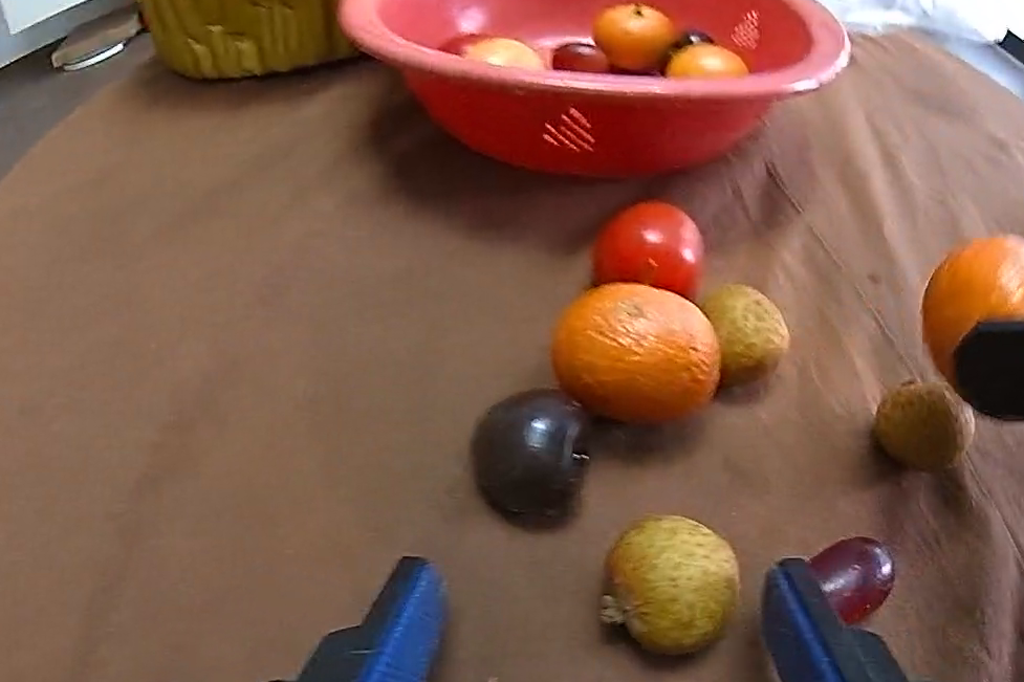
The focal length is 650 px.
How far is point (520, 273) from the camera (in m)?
0.19
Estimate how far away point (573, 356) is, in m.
0.14
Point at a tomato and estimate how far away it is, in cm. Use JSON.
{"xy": [652, 243], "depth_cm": 16.8}
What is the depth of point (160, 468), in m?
0.14
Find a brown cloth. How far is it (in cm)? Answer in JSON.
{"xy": [192, 380], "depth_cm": 15.8}
